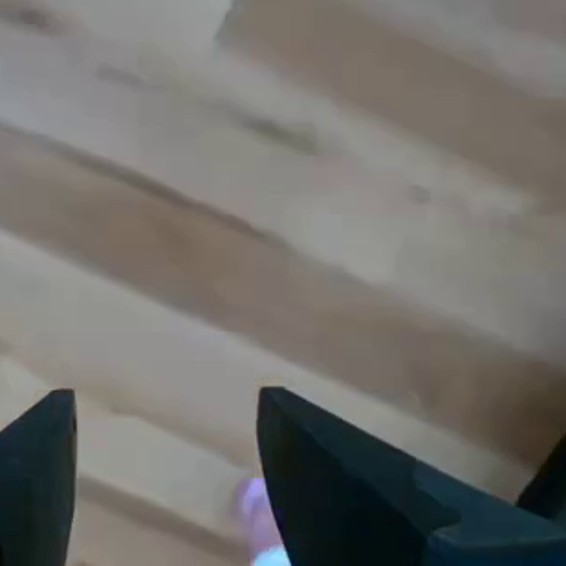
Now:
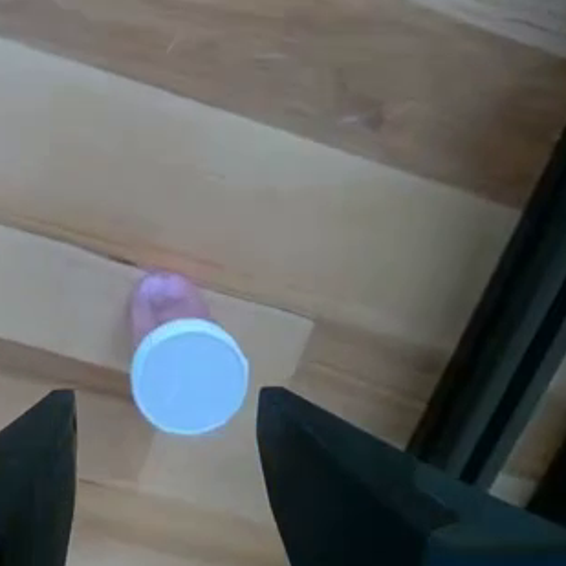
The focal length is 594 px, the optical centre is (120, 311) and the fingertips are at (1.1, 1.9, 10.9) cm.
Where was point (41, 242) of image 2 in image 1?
[186, 447]
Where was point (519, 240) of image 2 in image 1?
[530, 495]
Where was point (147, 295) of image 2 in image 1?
[251, 497]
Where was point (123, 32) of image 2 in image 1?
[262, 320]
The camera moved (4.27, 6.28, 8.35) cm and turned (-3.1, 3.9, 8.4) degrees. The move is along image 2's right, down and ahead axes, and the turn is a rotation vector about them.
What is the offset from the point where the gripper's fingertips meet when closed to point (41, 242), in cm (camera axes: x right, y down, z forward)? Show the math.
In image 1: (186, 447)
Lens distortion: small
With the camera's turn undone = (186, 447) rotated by (3.1, -3.9, -8.4) degrees = (161, 405)
Disparity in y = 405 - 242 = 163 px
Pixels from centre = 405 - 311 = 94 px
Depth = (focal length * move down - pixels from centre * move ahead) / disparity = (594 * 6.28 - 94 * 8.35) / 163 = (3730.32 - 784.9) / 163 = 2945.42 / 163 = 18.1 cm
Right of the camera = (x - centre x) * depth / focal length = (41 - 120) * 18.1 / 594 = -2.4 cm
Down from the camera = (y - centre y) * depth / focal length = (242 - 311) * 18.1 / 594 = -2.1 cm
Offset = (right, down, depth) - fingertips = (-2.4, -2.1, 18.1) - (1.1, 1.9, 10.9) = (-3.5, -4.0, 7.2) cm
If I closed now, would that point be between the fingertips? no
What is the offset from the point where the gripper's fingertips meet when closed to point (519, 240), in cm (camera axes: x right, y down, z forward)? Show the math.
In image 1: (530, 495)
Lens distortion: small
With the camera's turn undone = (530, 495) rotated by (3.1, -3.9, -8.4) degrees = (487, 398)
Disparity in y = 398 - 240 = 158 px
Pixels from centre = 398 - 311 = 87 px
Depth = (focal length * move down - pixels from centre * move ahead) / disparity = (594 * 6.28 - 87 * 8.35) / 158 = (3730.32 - 726.45) / 158 = 3003.87 / 158 = 19.0 cm
Right of the camera = (x - centre x) * depth / focal length = (519 - 120) * 19.0 / 594 = 12.8 cm
Down from the camera = (y - centre y) * depth / focal length = (240 - 311) * 19.0 / 594 = -2.3 cm
Offset = (right, down, depth) - fingertips = (12.8, -2.3, 19.0) - (1.1, 1.9, 10.9) = (11.7, -4.2, 8.1) cm
If I closed now, would that point be between the fingertips? no
